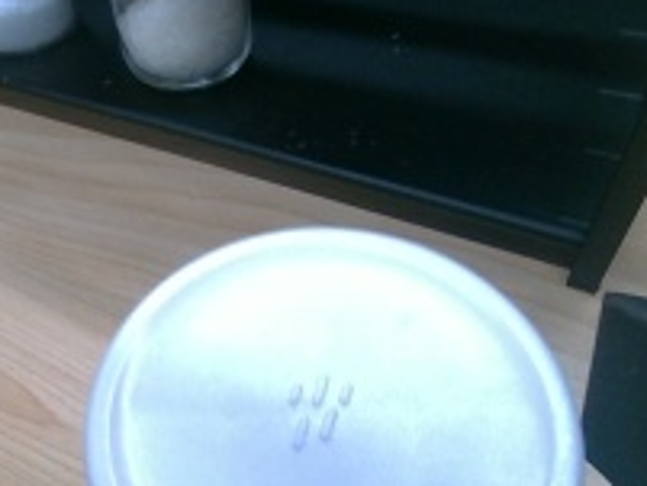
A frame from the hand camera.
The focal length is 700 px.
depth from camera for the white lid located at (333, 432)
8.7 centimeters.
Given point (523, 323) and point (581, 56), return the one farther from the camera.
Point (581, 56).
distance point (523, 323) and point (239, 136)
21.5 centimeters.
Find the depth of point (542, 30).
34.4 centimeters.
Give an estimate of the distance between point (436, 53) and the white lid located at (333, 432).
27.5 centimeters.
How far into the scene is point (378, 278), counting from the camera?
10.0 centimeters.
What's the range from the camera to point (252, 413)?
8.8 centimeters.
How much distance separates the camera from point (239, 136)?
29.6 centimeters.
